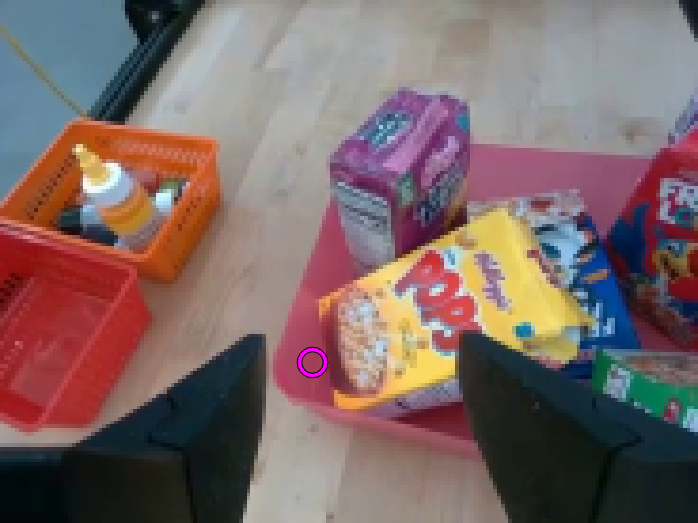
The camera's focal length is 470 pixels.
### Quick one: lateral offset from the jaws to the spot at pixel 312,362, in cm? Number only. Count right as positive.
-1.3

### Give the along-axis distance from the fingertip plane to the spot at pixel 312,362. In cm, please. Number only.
14.8

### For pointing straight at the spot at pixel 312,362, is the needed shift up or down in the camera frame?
down

